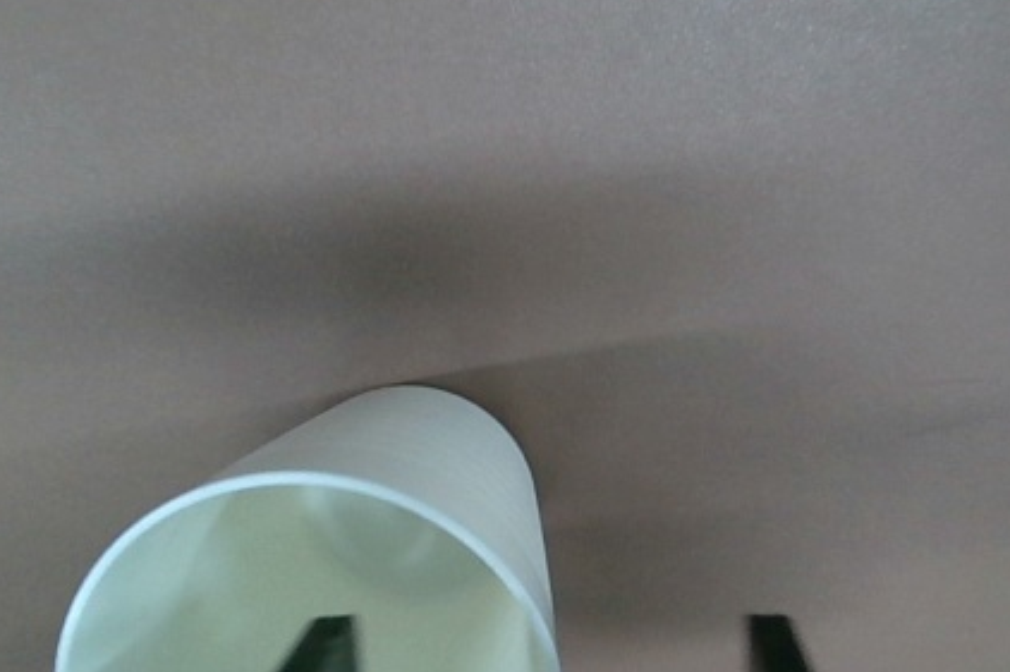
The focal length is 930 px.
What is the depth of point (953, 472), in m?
0.215
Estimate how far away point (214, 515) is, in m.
0.177
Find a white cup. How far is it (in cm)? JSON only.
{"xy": [156, 642], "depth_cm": 15.3}
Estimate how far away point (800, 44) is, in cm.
19.6
